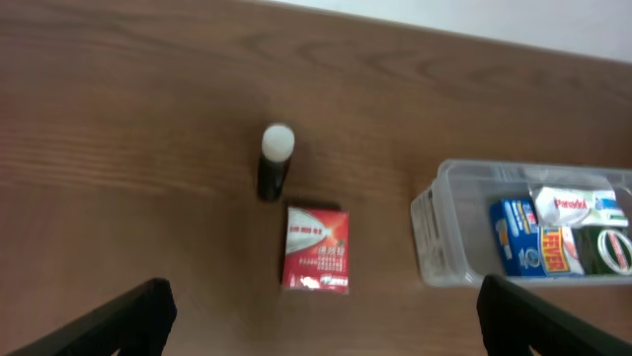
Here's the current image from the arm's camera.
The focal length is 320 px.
Query: Is the container at pixel (455, 242) located at a straight-line distance of at most 5 inches from the gripper's fingertips?
Result: nope
Query: Horizontal position check: is the red box at pixel (317, 240) right or left of the container at pixel (455, 242) in the image?
Result: left
